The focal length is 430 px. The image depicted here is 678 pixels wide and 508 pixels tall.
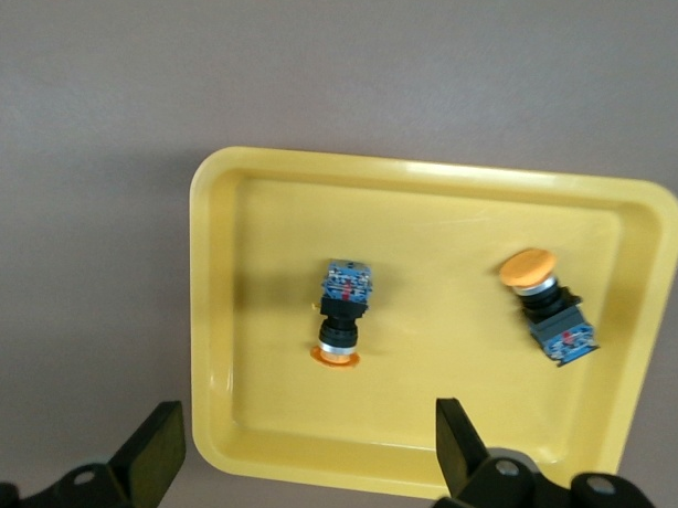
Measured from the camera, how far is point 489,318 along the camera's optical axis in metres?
0.326

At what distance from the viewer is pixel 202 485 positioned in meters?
0.387

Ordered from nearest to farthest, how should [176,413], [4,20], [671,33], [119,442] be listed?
[176,413] < [671,33] < [4,20] < [119,442]

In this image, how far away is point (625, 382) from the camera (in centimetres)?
30.7

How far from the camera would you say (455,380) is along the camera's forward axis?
13.45 inches

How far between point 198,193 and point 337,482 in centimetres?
25.0

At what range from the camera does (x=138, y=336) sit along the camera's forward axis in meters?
0.352

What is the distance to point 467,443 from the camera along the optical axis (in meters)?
0.117

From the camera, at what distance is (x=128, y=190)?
1.051 ft

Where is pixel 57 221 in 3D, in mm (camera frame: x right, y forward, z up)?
(-220, 331, 26)

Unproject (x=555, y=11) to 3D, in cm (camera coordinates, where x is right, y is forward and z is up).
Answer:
(13.7, 26.7, 15.4)

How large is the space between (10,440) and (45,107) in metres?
0.303

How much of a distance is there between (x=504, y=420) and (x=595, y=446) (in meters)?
0.068

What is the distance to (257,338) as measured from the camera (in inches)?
13.58

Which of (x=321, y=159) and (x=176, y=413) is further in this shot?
(x=321, y=159)

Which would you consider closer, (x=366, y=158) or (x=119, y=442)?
(x=366, y=158)

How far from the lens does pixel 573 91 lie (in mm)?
278

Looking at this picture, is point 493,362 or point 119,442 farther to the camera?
point 119,442

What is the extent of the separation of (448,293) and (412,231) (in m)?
0.056

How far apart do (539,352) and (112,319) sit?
1.128 ft

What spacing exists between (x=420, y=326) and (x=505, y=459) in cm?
22.7

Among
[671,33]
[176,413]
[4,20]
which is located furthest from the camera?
[4,20]

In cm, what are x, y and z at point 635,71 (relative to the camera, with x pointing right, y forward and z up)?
(19.1, 27.2, 11.8)
